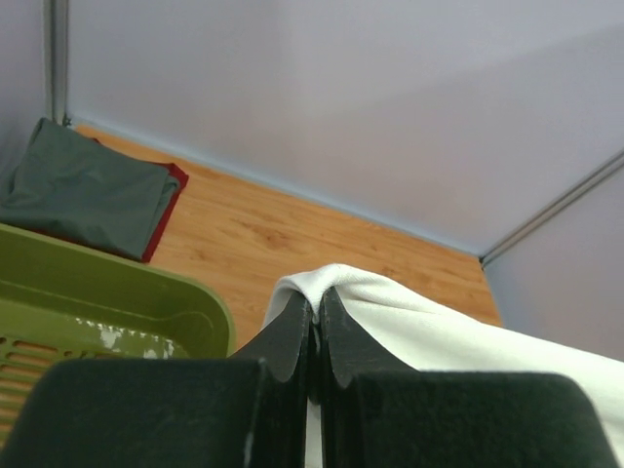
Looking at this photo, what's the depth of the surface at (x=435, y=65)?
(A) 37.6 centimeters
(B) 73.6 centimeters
B
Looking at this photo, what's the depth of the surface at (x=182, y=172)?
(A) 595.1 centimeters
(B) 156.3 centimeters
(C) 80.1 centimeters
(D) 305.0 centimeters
C
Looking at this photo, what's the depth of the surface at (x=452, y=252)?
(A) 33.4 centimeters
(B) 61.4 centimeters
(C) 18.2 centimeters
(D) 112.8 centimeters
D
